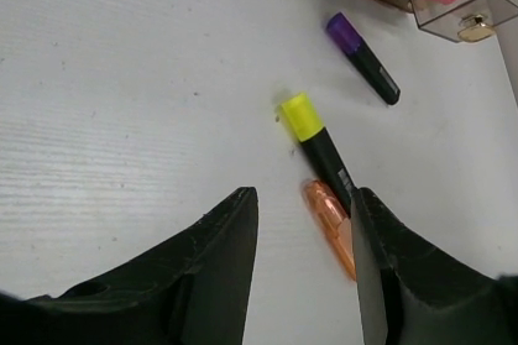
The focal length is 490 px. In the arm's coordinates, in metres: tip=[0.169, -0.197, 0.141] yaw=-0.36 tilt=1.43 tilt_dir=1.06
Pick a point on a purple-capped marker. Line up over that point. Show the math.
Purple-capped marker: pixel (343, 32)
Going straight down, the gripper lands at: (101, 269)
Gap right in the image ~ 0.168 m
Gap up in the image ~ 0.238 m
Image right, in the arm's axes = (cos(yaw), sin(yaw)) = (cos(-0.36), sin(-0.36)) = (0.936, -0.352)
Image up, in the arm's axes = (-sin(yaw), cos(yaw)) = (0.352, 0.936)
Move = gap right * image right + gap up * image up = 0.168 * (0.936, -0.352) + 0.238 * (0.352, 0.936) = (0.241, 0.164) m
Goal = tip + move = (0.169, -0.197) + (0.241, 0.164) = (0.410, -0.033) m
Distance to move = sqrt(0.241**2 + 0.164**2) = 0.292 m
Lined up already (within 0.02 m)? 0.292 >= 0.02, so no
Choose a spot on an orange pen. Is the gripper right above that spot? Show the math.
Orange pen: pixel (325, 208)
Going straight down, the gripper lands at: (101, 269)
Gap right in the image ~ 0.151 m
Gap up in the image ~ 0.067 m
Image right, in the arm's axes = (cos(yaw), sin(yaw)) = (cos(-0.36), sin(-0.36)) = (0.936, -0.352)
Image up, in the arm's axes = (-sin(yaw), cos(yaw)) = (0.352, 0.936)
Move = gap right * image right + gap up * image up = 0.151 * (0.936, -0.352) + 0.067 * (0.352, 0.936) = (0.165, 0.010) m
Goal = tip + move = (0.169, -0.197) + (0.165, 0.010) = (0.334, -0.187) m
Distance to move = sqrt(0.165**2 + 0.010**2) = 0.165 m
Lined up (within 0.02 m)? 0.165 >= 0.02, so no
